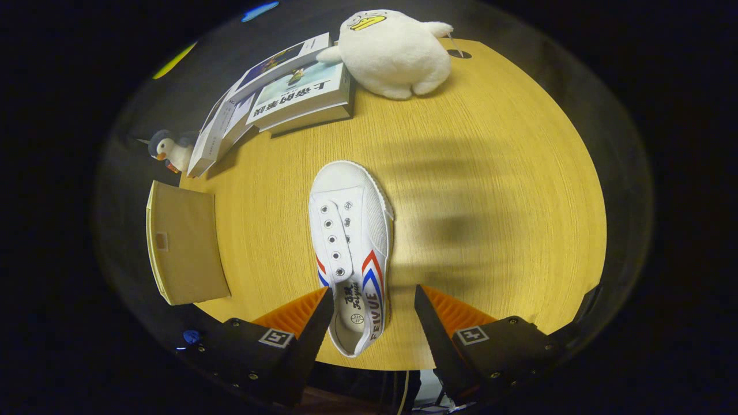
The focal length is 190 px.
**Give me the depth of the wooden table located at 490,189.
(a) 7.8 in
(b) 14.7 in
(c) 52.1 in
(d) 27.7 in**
a

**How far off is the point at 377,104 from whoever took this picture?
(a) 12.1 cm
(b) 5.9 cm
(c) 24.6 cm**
c

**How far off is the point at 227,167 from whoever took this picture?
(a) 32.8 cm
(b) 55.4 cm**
a

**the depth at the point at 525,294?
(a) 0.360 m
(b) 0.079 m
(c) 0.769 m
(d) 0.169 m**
d

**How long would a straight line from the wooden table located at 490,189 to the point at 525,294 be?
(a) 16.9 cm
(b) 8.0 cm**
a

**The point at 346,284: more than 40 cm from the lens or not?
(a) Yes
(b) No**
b

